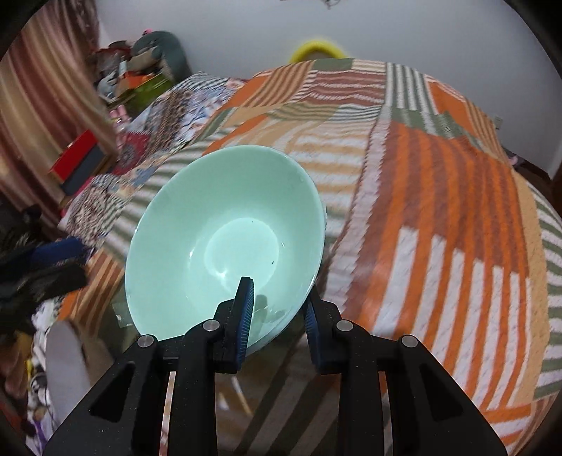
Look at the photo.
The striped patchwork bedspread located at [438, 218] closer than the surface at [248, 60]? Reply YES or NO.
YES.
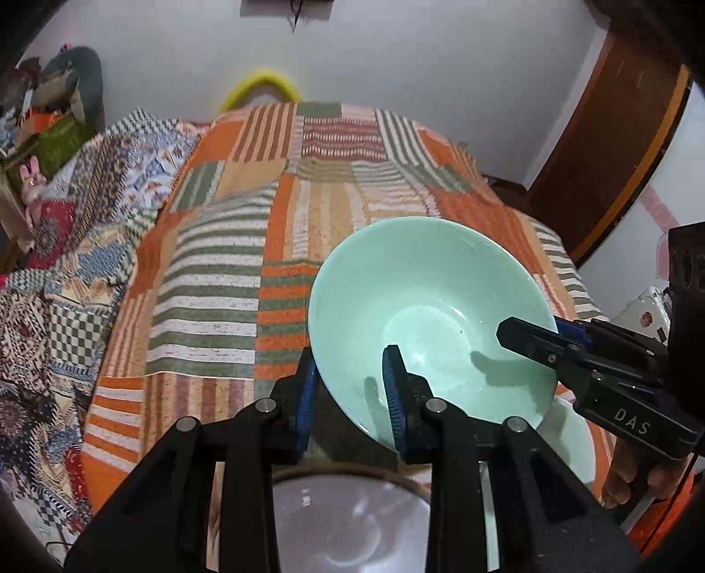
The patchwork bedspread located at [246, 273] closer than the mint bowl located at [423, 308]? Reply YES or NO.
NO.
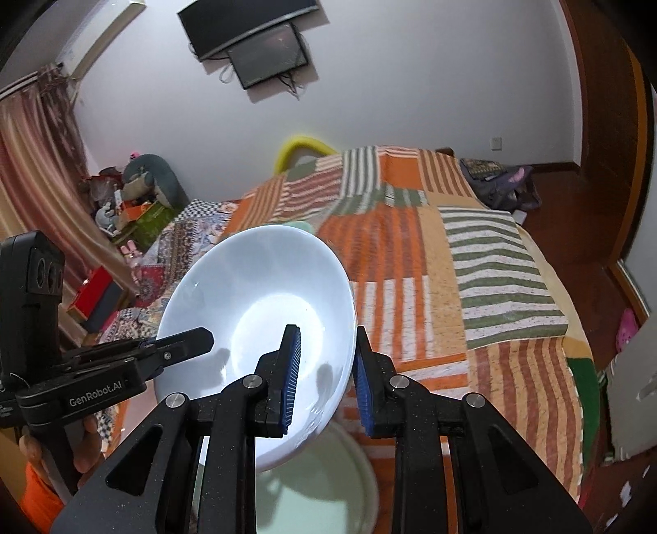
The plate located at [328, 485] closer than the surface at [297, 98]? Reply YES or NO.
YES.
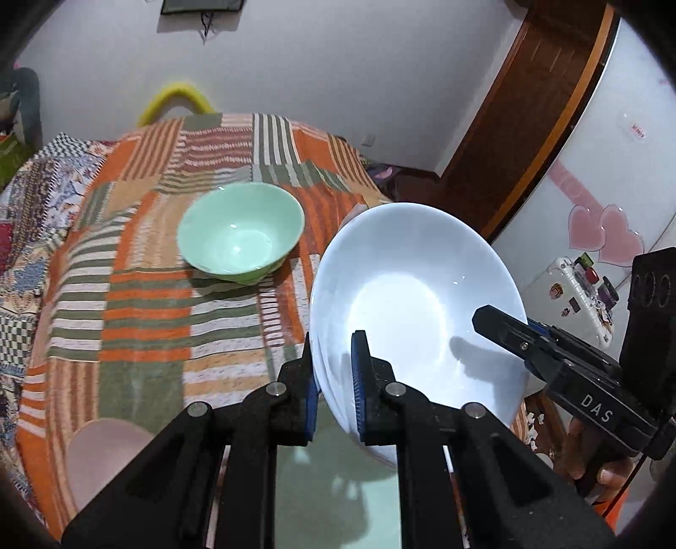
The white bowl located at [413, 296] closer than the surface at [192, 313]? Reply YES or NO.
YES.
